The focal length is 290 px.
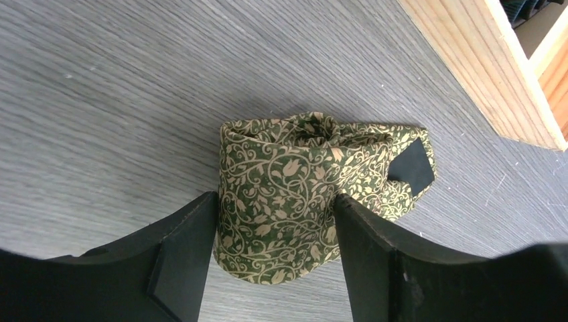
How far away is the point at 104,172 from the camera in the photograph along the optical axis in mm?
135

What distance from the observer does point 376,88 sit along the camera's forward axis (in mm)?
185

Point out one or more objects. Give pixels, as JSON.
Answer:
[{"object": "olive-gold tie", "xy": [288, 191]}]

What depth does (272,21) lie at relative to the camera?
0.143 metres

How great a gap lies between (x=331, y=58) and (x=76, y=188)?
145 mm

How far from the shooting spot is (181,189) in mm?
154

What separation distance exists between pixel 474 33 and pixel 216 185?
164mm

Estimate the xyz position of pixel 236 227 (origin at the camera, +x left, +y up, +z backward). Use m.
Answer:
(0.020, -0.029, -0.131)

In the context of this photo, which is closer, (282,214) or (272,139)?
(282,214)

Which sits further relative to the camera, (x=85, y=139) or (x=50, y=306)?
(x=85, y=139)

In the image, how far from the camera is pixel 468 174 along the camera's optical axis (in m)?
0.268

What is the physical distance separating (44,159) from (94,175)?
2.0cm

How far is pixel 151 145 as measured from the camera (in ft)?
0.457

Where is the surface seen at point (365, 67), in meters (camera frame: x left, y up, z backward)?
(-0.052, 0.059, -0.176)

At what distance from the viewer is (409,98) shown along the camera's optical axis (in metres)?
0.201

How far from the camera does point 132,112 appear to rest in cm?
13.1

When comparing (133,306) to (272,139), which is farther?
(272,139)

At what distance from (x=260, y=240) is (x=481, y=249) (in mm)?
330
